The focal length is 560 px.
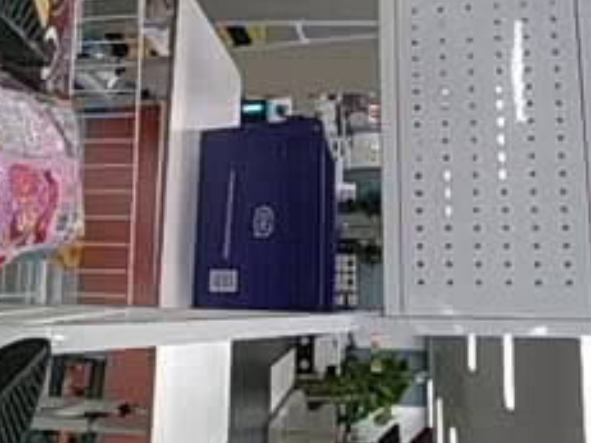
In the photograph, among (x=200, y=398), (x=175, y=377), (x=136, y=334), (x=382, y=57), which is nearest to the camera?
(x=136, y=334)

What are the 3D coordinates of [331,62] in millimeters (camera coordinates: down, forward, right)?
(-744, 2584, 162)

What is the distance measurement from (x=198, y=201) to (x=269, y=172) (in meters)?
0.205

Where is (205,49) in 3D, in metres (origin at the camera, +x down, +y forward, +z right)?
(-0.479, 1.520, -0.252)

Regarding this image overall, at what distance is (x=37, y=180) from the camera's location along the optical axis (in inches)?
17.46

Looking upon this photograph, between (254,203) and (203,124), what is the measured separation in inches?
10.95

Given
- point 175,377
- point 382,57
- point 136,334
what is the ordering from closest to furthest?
point 136,334, point 382,57, point 175,377

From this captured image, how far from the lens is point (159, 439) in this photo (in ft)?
3.946

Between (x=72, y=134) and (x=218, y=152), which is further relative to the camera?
(x=218, y=152)

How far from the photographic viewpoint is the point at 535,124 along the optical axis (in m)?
0.503

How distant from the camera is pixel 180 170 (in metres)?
1.349

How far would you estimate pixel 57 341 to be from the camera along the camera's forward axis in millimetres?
303

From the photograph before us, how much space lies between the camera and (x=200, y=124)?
4.821ft

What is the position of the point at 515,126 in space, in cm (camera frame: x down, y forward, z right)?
(-8.5, 50.5, 19.6)

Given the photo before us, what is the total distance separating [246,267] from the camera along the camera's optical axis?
4.487 ft

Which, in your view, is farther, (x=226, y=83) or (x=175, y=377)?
(x=226, y=83)

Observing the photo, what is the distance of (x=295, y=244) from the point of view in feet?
4.417

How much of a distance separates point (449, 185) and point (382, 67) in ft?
0.417

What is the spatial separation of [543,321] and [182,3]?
3.895ft

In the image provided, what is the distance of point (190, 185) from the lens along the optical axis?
1400 millimetres

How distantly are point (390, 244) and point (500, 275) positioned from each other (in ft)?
0.319

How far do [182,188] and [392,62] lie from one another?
917 mm

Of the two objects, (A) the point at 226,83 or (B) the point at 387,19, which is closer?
(B) the point at 387,19
